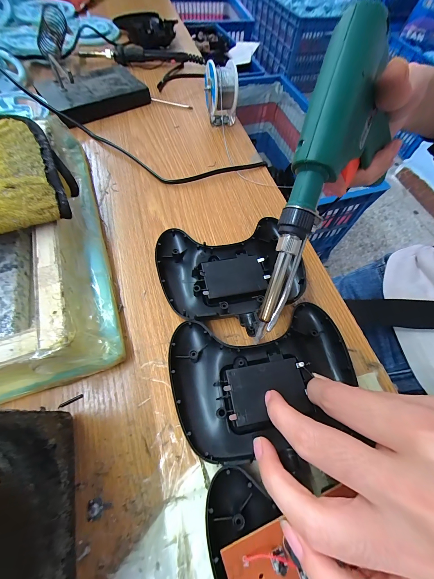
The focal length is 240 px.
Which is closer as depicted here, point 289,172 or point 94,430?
point 94,430

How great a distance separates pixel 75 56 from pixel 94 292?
44.5cm

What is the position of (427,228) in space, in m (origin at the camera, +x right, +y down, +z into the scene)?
(1.138, -0.328, 1.294)

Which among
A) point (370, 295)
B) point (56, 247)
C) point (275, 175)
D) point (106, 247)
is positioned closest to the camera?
point (56, 247)

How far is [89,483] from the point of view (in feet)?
0.471

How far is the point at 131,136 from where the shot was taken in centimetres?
30.8

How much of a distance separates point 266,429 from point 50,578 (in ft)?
0.439

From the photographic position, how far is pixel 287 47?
1893mm

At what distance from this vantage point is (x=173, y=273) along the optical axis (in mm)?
214

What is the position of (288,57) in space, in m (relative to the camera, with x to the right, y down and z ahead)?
(0.560, -1.807, 1.872)

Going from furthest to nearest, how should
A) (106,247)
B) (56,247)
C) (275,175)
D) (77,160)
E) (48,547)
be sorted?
(275,175)
(77,160)
(106,247)
(56,247)
(48,547)

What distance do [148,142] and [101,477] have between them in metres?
0.339

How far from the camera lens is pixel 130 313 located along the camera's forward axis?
19.7 centimetres

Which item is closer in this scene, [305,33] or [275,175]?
[275,175]

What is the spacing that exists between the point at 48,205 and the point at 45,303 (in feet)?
0.244

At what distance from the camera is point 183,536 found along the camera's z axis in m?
0.134

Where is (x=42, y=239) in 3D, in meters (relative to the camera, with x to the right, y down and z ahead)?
(-0.128, -0.037, 0.176)

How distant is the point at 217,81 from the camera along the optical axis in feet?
0.946

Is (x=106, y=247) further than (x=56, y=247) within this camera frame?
Yes

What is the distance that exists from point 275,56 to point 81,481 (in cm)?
286.8

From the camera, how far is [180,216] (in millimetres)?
247

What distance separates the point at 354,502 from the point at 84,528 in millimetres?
144

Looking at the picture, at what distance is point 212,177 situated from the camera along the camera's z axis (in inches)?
10.84
